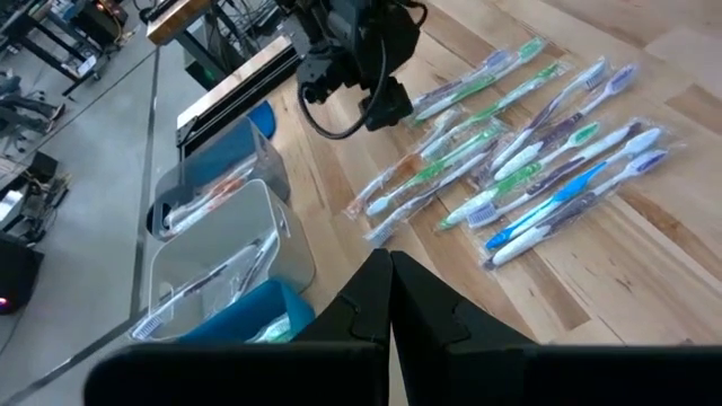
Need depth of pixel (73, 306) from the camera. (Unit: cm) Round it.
241
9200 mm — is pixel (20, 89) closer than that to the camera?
yes
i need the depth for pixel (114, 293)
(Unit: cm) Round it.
225
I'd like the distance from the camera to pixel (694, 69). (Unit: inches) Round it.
14
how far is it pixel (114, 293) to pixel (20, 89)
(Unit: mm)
4561
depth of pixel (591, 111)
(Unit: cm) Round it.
37
